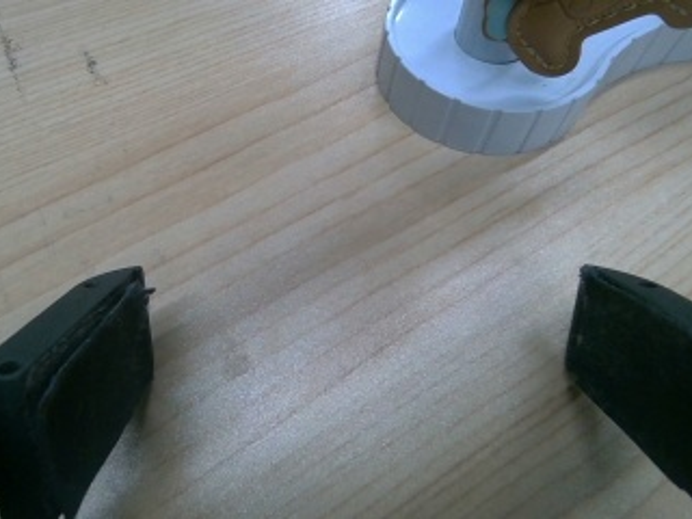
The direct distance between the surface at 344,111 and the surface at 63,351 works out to 0.094 meters.
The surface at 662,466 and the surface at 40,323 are 0.092 meters apart.
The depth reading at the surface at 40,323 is 0.061 meters.
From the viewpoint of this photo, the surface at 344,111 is 0.128 meters away.
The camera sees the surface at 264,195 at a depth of 0.114 meters.
